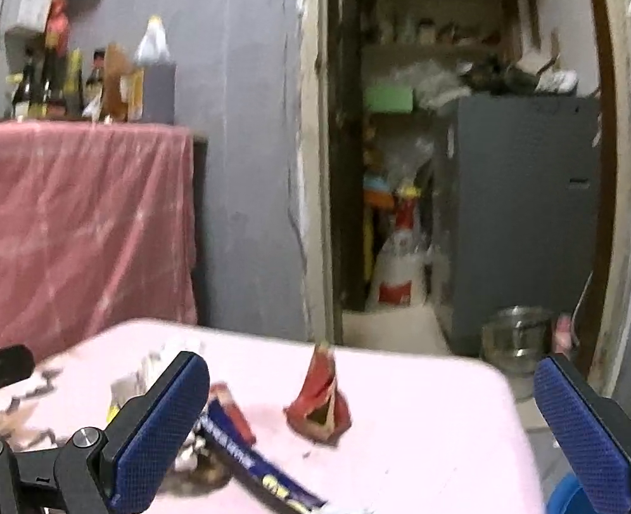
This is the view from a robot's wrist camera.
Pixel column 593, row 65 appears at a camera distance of 96.4 centimeters.
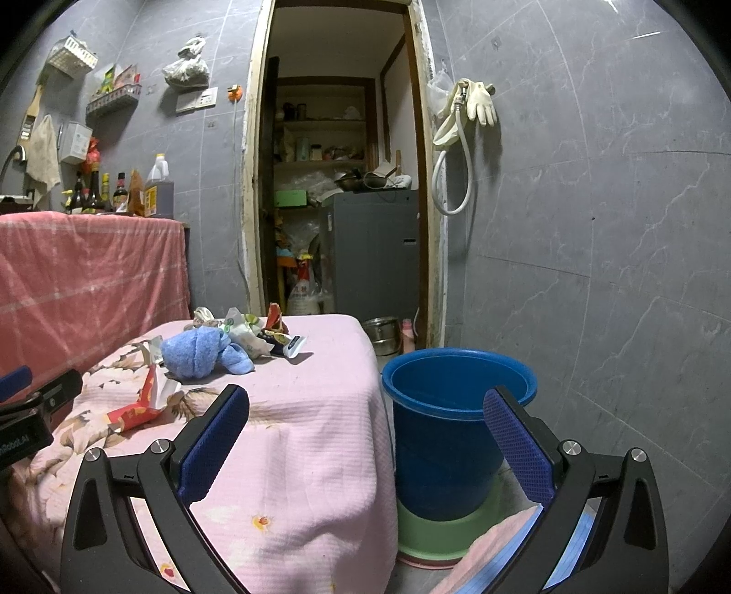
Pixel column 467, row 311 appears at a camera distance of 111.9 centimeters.
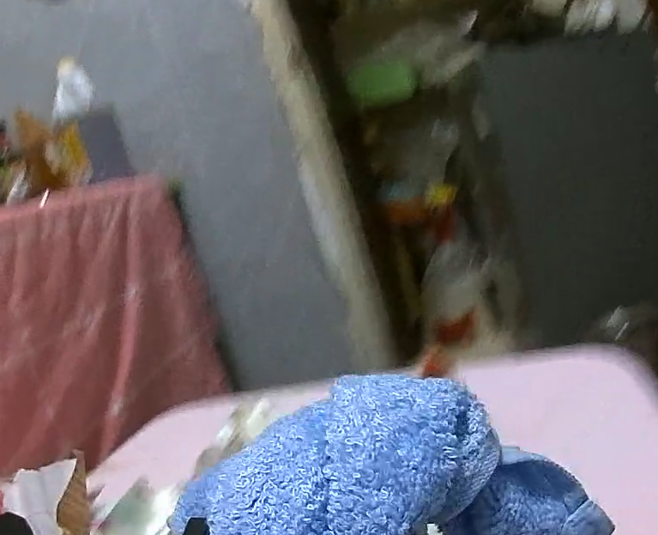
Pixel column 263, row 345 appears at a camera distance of 91.4 centimeters.
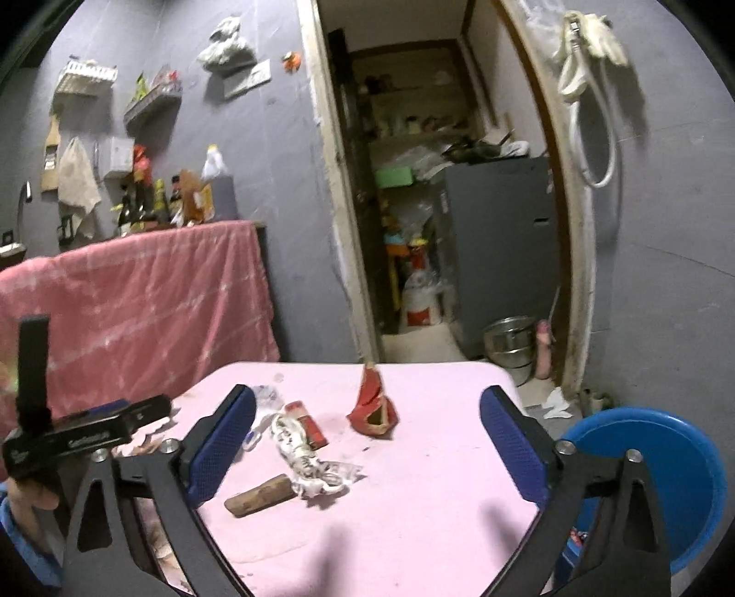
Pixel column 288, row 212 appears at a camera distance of 75.7 centimeters.
